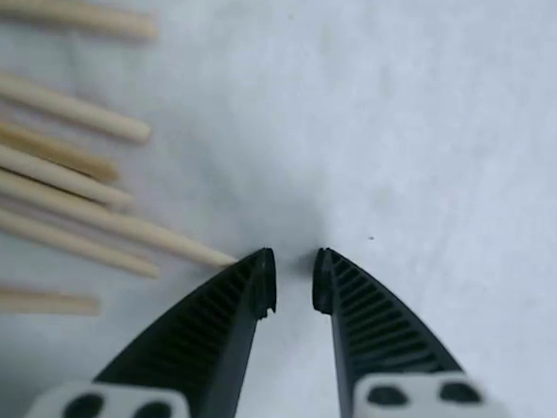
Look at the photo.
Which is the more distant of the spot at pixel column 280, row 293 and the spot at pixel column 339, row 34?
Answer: The more distant is the spot at pixel column 280, row 293.
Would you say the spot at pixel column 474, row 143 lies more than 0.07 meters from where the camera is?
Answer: Yes
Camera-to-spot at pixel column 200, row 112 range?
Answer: It's 0.133 meters away.
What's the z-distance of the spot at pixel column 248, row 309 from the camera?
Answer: It's about 0.111 meters away.
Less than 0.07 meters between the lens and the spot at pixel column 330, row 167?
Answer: No
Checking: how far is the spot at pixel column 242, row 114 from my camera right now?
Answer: The depth is 0.135 meters.
